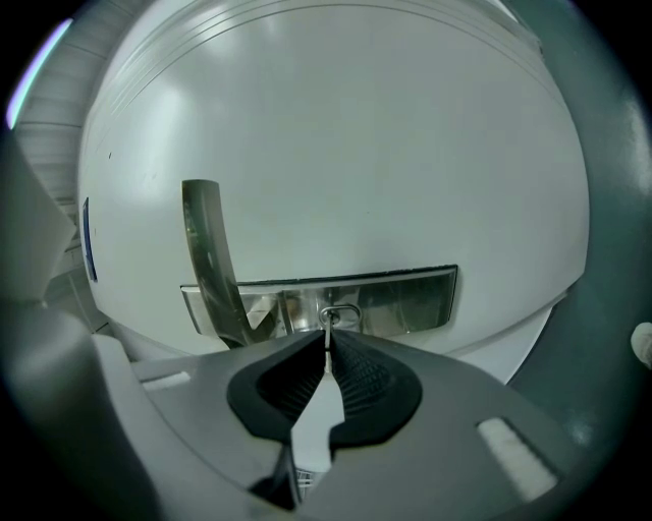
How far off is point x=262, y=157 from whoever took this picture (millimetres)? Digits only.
116
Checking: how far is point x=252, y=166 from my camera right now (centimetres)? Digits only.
11.8
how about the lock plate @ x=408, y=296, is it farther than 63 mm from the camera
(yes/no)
yes
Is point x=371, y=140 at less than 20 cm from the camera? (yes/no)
yes
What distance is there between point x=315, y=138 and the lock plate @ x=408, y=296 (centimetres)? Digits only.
16.9
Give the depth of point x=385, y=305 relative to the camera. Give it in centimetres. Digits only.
14.1
